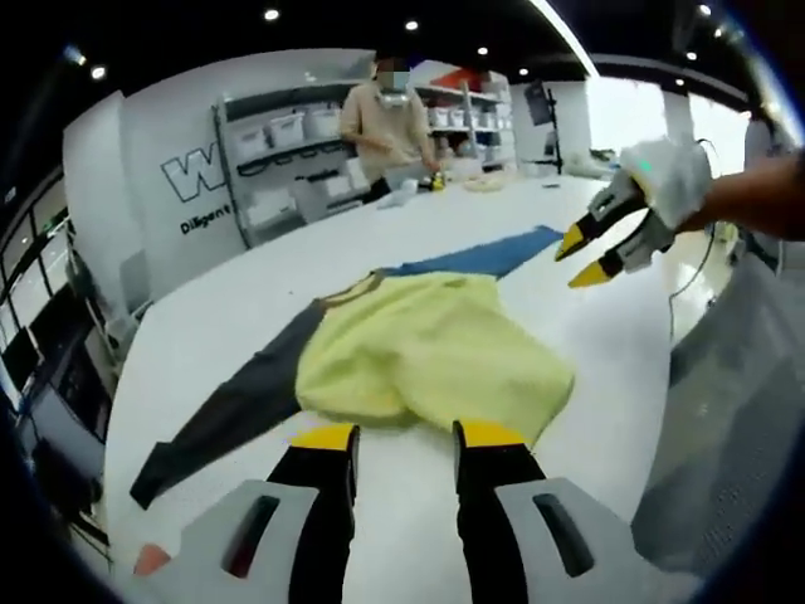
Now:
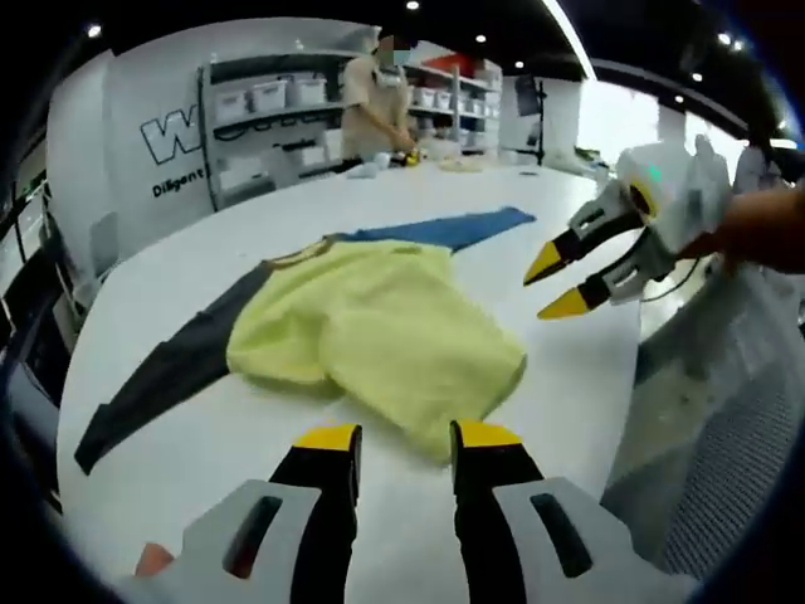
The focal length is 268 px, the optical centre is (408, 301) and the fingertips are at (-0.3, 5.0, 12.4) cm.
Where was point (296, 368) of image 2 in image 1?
[370, 403]
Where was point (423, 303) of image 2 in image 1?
[481, 334]
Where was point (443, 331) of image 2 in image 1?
[504, 359]
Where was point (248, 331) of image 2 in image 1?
[315, 370]
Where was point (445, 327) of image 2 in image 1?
[504, 355]
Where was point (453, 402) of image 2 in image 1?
[516, 421]
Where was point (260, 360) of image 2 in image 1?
[332, 397]
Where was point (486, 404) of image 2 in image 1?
[541, 420]
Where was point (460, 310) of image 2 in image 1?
[514, 337]
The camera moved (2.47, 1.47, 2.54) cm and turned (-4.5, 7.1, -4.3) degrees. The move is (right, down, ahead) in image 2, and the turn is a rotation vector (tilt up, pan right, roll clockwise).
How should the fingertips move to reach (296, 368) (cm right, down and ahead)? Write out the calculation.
Match in image 1: (370, 403)
Lens distortion: too large to triangulate
Depth ≈ 21.2 cm
Right of the camera ≈ -9.7 cm
Down from the camera ≈ 5.8 cm
Offset = (right, down, depth) - fingertips = (-9.7, 5.8, 21.2) - (-0.3, 5.0, 12.4) = (-9.4, 0.8, 8.8) cm
Between the fingers? no
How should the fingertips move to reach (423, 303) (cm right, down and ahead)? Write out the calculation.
Match in image 1: (481, 334)
Lens distortion: too large to triangulate
Depth ≈ 23.3 cm
Right of the camera = (x - centre x) * depth / focal length = (423 - 408) * 23.3 / 268 = 1.3 cm
Down from the camera = (y - centre y) * depth / focal length = (303 - 301) * 23.3 / 268 = 0.2 cm
Offset = (right, down, depth) - fingertips = (1.3, 0.2, 23.3) - (-0.3, 5.0, 12.4) = (1.6, -4.8, 10.9) cm
Between the fingers? no
